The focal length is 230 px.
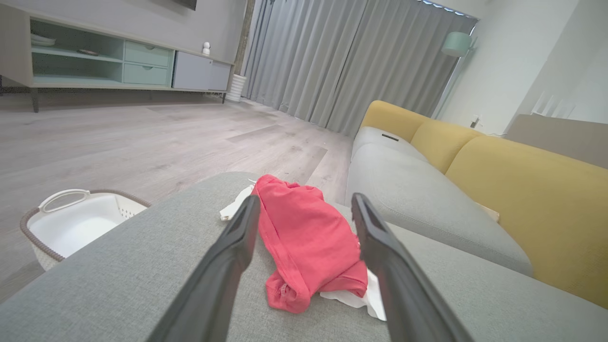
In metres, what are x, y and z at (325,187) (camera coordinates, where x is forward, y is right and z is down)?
(1.592, 0.143, 0.041)

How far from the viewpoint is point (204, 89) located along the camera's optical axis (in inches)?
97.78

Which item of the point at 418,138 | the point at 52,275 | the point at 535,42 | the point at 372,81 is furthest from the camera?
the point at 372,81

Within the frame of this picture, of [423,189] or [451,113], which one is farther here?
[451,113]

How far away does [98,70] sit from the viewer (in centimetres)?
158.8

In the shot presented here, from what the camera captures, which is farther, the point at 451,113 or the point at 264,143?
the point at 451,113

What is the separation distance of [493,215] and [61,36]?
8.331 ft

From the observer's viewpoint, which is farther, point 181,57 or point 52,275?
point 181,57

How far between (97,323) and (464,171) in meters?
1.697

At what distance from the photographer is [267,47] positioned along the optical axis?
371.3cm

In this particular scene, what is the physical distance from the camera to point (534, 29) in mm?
1732

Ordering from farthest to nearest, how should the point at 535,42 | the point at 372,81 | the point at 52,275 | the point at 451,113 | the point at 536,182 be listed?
1. the point at 372,81
2. the point at 451,113
3. the point at 535,42
4. the point at 536,182
5. the point at 52,275

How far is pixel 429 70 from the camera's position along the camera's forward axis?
3.359 m

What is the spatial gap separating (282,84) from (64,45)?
112.53 inches

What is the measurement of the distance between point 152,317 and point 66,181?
1.016m

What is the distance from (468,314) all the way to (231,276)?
376 mm

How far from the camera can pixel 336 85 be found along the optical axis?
369.1 cm

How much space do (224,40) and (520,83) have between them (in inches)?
126.18

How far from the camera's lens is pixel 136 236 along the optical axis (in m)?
0.285

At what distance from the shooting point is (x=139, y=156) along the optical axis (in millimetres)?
1180

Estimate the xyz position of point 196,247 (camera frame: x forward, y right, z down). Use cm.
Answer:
(28.9, -13.4, 8.2)

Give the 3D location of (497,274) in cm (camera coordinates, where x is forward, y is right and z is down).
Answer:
(44.6, 38.4, 18.6)

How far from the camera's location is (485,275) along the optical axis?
0.426 metres
